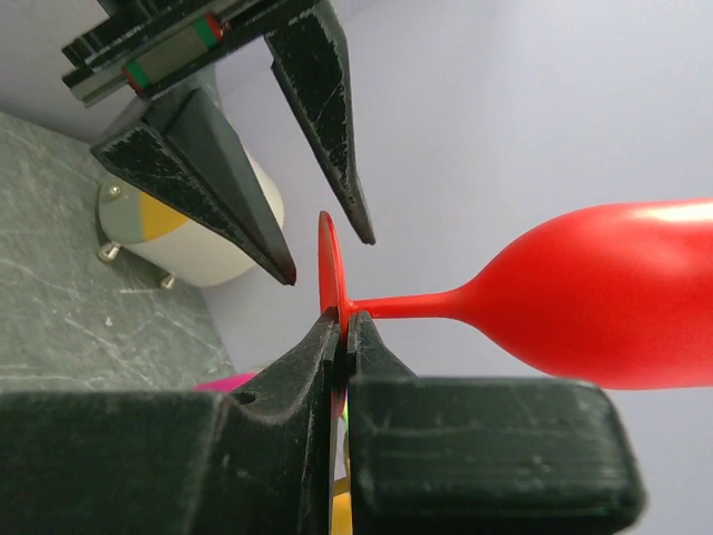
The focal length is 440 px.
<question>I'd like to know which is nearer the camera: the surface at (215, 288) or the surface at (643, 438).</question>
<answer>surface at (643, 438)</answer>
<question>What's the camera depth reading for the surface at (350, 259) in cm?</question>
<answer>82.6</answer>
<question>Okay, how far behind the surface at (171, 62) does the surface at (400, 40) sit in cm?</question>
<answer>68.6</answer>
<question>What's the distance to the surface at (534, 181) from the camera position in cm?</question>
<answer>75.8</answer>
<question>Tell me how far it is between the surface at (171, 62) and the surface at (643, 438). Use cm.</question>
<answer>84.5</answer>
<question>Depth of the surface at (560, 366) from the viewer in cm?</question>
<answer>16.8</answer>
